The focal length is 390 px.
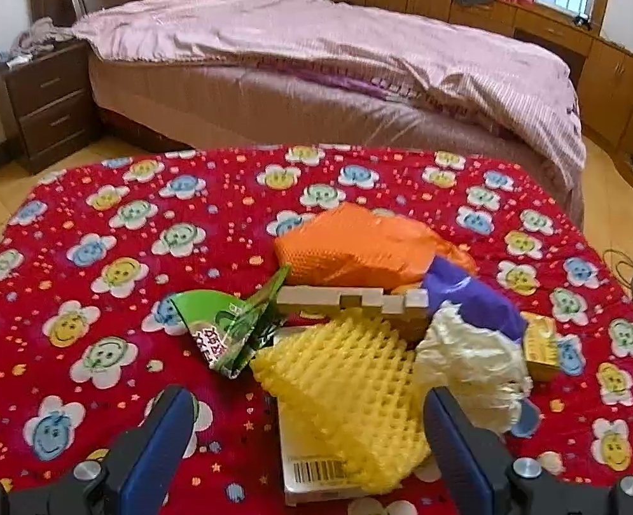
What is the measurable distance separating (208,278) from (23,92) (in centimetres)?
163.3

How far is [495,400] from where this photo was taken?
14.5 centimetres

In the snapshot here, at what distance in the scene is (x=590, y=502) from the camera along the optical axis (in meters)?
0.06

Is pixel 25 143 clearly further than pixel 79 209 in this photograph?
Yes

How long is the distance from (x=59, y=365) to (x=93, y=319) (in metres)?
0.04

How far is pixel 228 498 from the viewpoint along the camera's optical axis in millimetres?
150

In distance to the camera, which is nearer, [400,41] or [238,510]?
[238,510]

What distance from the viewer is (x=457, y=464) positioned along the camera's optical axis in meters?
0.08

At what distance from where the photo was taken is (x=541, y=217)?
0.34 meters

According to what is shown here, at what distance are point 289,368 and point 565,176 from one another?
0.78m

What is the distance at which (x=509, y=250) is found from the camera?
30.0cm

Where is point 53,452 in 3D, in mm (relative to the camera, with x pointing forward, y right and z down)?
(152, -138, 98)

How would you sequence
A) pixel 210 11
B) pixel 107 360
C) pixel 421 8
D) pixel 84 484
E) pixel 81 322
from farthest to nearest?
pixel 421 8, pixel 210 11, pixel 81 322, pixel 107 360, pixel 84 484

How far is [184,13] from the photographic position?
1.50 m

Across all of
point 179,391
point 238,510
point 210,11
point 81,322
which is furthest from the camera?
point 210,11

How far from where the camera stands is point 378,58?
89.0 centimetres

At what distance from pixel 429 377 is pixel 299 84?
947mm

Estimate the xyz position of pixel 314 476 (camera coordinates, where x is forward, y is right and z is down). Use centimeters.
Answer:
(14.2, -0.1, 8.9)

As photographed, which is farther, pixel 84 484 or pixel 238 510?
pixel 238 510

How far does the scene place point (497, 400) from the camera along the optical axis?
14.5 cm

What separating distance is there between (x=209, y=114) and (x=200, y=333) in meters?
1.09

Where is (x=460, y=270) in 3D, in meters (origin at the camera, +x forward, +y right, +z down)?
(0.206, 0.080, 0.006)

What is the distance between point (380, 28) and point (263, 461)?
1.67 meters
